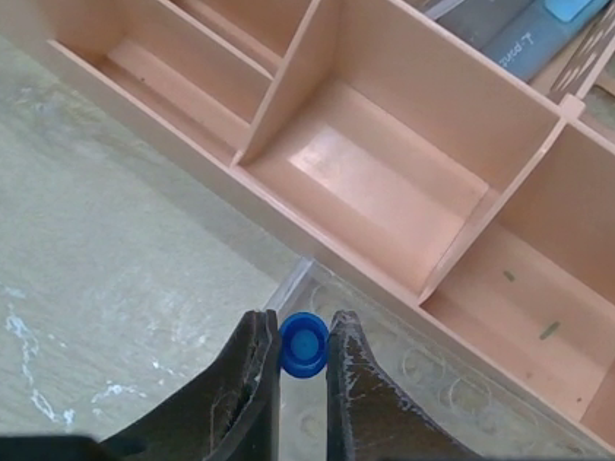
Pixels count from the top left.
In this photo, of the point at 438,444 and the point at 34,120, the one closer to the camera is the point at 438,444.
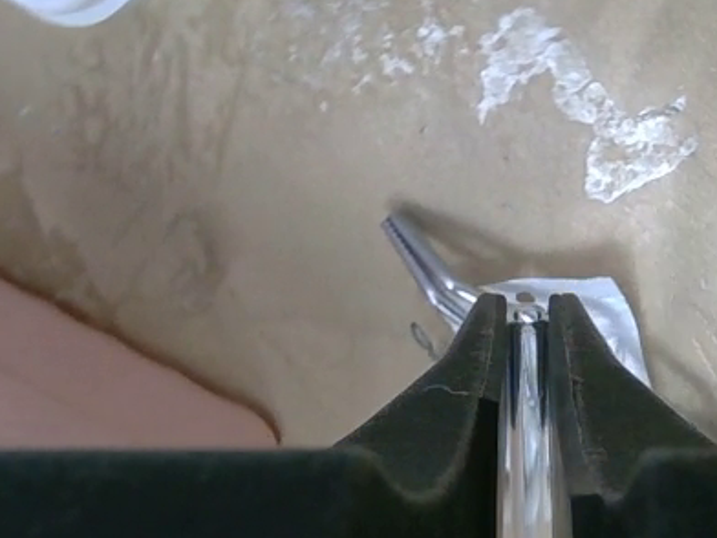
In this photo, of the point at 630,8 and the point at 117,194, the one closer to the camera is the point at 630,8.
